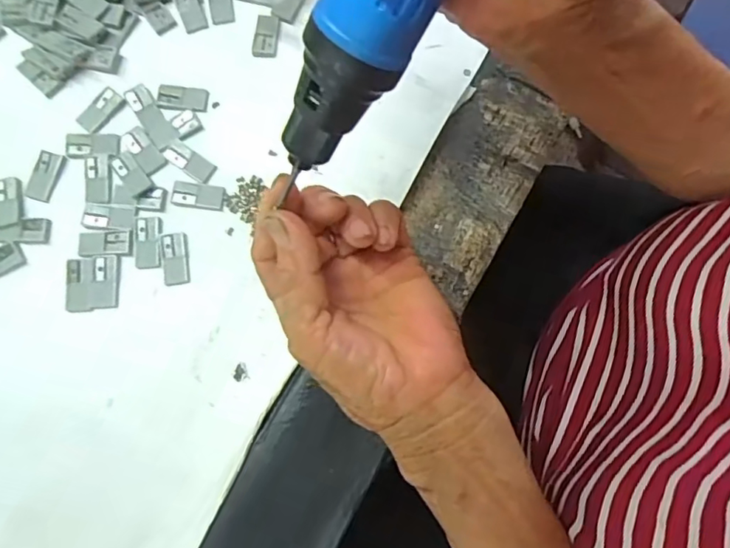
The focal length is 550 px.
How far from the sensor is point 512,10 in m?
0.165

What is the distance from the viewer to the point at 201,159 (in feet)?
1.000

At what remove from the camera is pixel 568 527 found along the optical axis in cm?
24.0

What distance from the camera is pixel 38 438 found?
276mm

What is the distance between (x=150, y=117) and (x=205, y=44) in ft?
0.182

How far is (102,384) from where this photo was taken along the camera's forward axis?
0.281 metres

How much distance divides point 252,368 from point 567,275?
0.594 metres

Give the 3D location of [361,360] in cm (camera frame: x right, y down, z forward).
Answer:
(-0.1, 3.4, 21.5)

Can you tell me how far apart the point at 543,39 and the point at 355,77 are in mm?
64

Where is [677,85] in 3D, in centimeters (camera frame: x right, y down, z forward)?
(12.1, -7.3, 21.1)

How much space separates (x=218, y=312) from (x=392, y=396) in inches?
4.75

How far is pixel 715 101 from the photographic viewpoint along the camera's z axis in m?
0.224

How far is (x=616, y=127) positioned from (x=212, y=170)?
0.673ft

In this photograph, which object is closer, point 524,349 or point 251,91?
point 251,91

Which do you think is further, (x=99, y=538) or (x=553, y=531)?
(x=99, y=538)

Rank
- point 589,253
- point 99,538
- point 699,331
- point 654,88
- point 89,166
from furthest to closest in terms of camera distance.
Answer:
point 589,253
point 89,166
point 99,538
point 699,331
point 654,88

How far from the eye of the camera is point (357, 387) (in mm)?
214

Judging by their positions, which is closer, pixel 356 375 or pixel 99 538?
pixel 356 375

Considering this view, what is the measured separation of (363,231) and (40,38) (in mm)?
242

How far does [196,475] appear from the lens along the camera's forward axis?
0.871ft

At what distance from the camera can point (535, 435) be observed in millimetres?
306

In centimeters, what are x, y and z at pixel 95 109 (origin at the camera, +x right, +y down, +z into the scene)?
(-15.5, -9.4, 31.3)

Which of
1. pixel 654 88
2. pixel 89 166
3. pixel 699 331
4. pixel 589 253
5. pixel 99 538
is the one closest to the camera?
pixel 654 88
